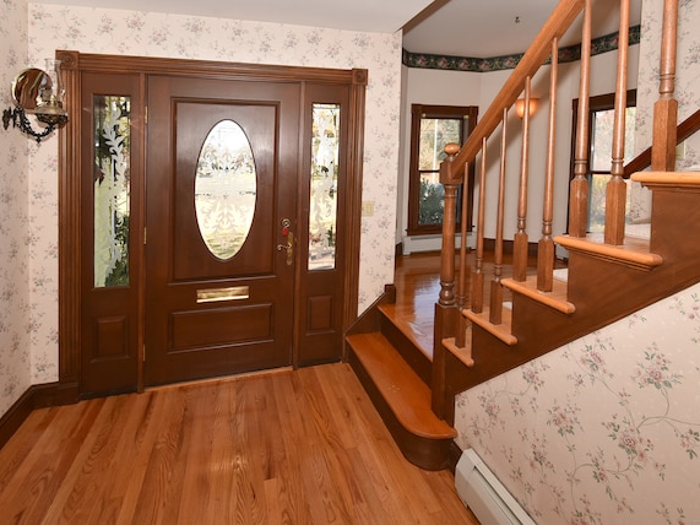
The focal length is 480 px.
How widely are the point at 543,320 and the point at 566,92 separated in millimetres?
4426

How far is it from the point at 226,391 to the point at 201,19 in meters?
2.50

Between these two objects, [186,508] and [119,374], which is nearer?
[186,508]

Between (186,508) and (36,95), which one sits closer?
(186,508)

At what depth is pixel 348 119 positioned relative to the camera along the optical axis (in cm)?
355

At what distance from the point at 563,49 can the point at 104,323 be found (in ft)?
17.1

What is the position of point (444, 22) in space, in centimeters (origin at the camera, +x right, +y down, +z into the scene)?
(88, -224, 453)

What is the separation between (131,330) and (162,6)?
6.84 ft

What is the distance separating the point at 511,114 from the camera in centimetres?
572

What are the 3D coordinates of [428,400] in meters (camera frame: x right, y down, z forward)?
(0.45, 0.79, 2.76)

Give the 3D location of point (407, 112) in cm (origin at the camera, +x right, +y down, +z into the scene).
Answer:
(66, -174, 559)

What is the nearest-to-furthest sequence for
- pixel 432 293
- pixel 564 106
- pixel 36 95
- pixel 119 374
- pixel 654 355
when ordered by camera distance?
pixel 654 355
pixel 36 95
pixel 119 374
pixel 432 293
pixel 564 106

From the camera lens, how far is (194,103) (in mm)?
3211

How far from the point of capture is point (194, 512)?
7.08ft

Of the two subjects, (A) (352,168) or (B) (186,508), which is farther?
(A) (352,168)

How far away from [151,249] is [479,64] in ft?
14.7

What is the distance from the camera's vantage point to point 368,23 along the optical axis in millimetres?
3309

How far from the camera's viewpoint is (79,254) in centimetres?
307

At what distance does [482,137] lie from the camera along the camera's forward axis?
214 centimetres

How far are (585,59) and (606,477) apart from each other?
1.31 meters

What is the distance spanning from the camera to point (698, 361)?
47.8 inches

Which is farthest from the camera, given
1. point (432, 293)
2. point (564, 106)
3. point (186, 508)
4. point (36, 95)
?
point (564, 106)

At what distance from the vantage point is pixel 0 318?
2.64m
